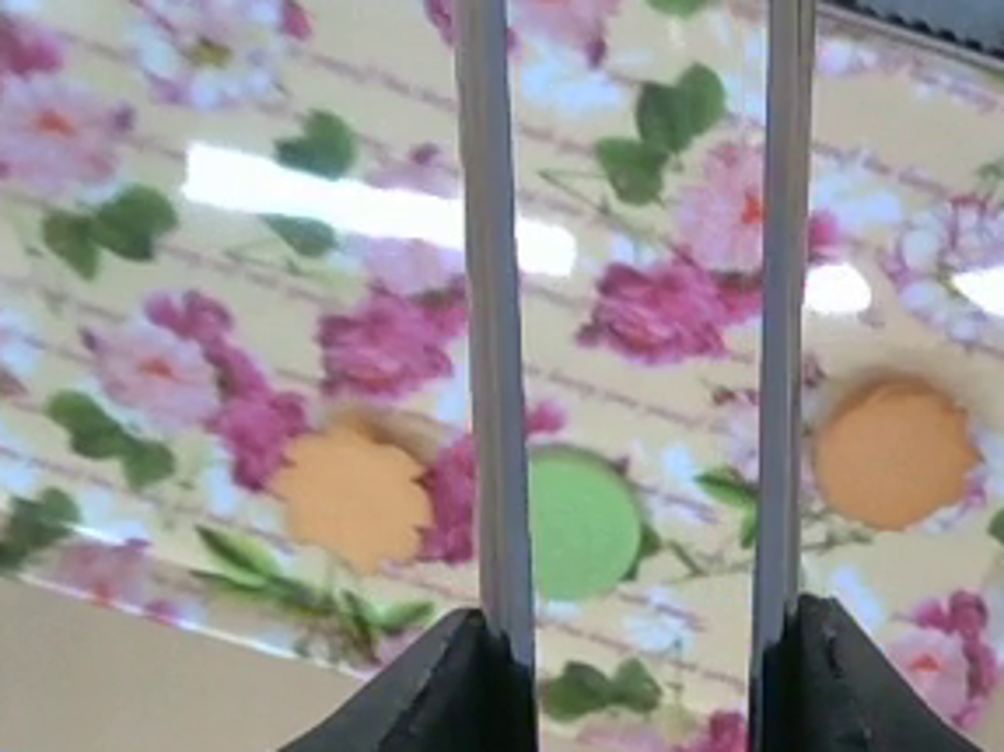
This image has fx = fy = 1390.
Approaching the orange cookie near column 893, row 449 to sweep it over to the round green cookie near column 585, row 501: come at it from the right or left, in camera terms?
right
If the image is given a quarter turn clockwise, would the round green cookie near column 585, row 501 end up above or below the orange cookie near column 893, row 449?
above
